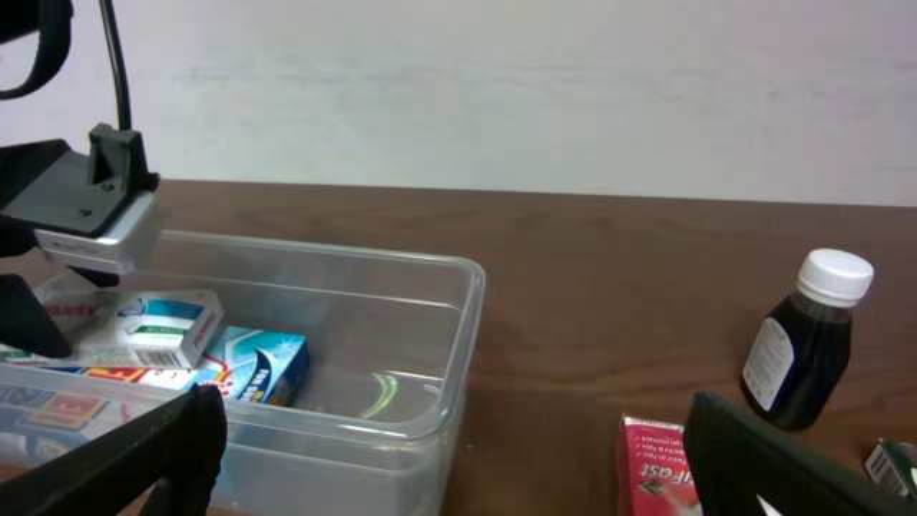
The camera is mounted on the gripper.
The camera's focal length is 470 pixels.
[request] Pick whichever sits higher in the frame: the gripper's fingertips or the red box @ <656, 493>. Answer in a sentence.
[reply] In the frame, the gripper's fingertips appear higher than the red box @ <656, 493>.
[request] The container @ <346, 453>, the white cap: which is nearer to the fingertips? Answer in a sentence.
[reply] Of the container @ <346, 453> and the white cap, the fingers are closer to the container.
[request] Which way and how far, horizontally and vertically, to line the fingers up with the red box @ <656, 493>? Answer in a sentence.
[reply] In the wrist camera view, aligning the jaws with the red box takes a move of 3.8 inches right and 4.9 inches down.
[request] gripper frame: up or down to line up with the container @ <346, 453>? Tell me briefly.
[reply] It's down.
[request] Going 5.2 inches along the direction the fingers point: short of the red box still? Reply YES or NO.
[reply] NO.
